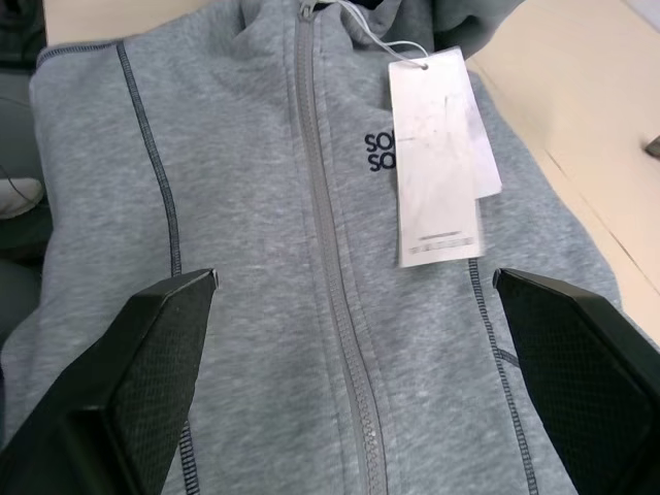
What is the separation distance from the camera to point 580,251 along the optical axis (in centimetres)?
25.8

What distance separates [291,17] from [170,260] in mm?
183

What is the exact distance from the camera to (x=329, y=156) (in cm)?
26.1

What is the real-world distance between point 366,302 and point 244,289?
0.064 meters

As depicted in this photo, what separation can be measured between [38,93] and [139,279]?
0.544ft

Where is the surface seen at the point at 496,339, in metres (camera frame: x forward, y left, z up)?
(0.219, -0.093, -0.050)

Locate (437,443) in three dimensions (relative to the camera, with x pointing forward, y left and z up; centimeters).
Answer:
(18.6, -5.2, -9.1)

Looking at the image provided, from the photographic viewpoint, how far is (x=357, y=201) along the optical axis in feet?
0.825

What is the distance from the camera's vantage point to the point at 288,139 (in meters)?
0.256

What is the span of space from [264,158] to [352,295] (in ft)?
0.328

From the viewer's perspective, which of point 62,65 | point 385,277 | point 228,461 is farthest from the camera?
point 62,65

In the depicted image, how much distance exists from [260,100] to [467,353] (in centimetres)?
19.7

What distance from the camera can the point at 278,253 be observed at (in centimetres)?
22.3

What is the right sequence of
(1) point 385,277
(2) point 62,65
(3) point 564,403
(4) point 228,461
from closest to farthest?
(3) point 564,403, (4) point 228,461, (1) point 385,277, (2) point 62,65

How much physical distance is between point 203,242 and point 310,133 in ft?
0.331

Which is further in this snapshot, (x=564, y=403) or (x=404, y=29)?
(x=404, y=29)

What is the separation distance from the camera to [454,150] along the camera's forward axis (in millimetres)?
266

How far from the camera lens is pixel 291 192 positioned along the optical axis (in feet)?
0.798

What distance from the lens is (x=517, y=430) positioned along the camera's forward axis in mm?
195

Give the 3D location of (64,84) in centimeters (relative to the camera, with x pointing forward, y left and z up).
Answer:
(27.1, 17.6, 11.0)

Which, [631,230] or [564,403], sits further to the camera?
[631,230]

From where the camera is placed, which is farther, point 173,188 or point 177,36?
point 177,36

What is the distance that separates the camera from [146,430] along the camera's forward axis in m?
0.063
